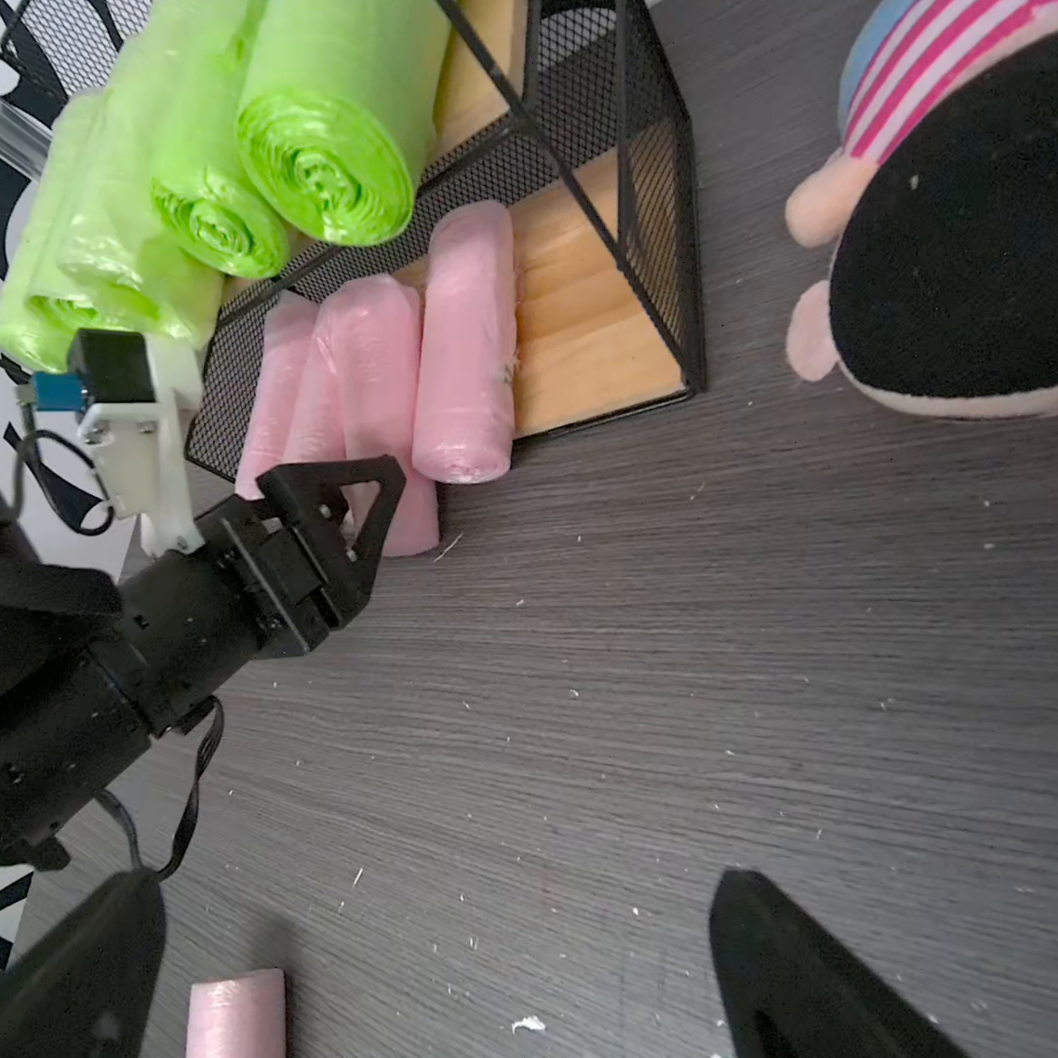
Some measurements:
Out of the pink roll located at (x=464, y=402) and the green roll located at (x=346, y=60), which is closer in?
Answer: The green roll
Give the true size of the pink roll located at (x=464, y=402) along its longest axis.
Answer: 14.3 cm
